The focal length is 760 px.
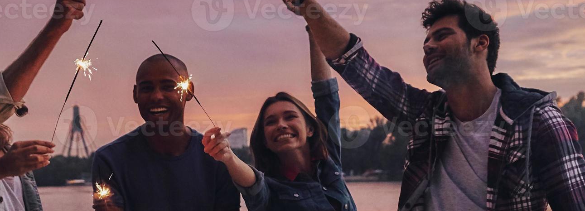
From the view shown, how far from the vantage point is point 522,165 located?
3.20 meters

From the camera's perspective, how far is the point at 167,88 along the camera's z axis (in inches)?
139

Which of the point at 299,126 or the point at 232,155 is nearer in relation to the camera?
the point at 232,155

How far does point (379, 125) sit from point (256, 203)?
67.4 meters

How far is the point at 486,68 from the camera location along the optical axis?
3.54m

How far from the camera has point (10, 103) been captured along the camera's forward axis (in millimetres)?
2693

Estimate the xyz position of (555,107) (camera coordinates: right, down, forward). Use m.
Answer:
(1.09, 0.01, 3.33)

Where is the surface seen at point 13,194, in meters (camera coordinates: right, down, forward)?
(-1.29, 0.41, 3.42)

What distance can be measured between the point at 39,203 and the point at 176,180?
65cm

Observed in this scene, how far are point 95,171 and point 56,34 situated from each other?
928mm

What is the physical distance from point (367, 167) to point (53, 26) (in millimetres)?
73031

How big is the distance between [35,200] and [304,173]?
1374mm

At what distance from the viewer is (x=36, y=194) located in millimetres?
3536

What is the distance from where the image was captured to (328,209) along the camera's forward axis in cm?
391

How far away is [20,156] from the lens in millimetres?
2483

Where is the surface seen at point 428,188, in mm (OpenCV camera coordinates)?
(607, 372, 3517)

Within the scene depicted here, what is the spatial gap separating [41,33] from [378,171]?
72349mm

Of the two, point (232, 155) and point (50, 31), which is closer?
point (50, 31)

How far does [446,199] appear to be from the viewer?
3.43 m

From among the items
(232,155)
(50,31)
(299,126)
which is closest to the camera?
(50,31)

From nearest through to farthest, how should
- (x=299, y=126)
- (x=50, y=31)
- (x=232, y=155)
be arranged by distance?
(x=50, y=31) < (x=232, y=155) < (x=299, y=126)

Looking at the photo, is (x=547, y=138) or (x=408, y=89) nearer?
(x=547, y=138)

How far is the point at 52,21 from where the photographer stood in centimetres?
287
